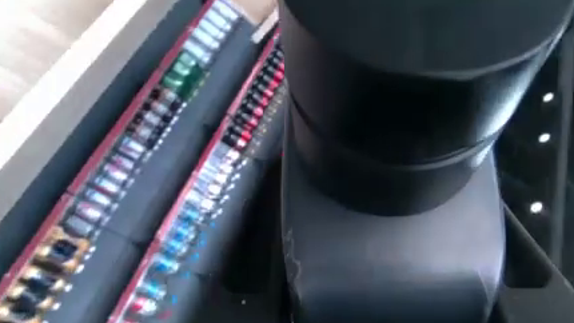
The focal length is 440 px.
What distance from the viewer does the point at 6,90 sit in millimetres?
526

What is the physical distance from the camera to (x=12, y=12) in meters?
0.562

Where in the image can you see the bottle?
[419,116]

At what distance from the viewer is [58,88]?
18.00 inches

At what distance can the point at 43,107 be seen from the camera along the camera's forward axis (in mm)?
444
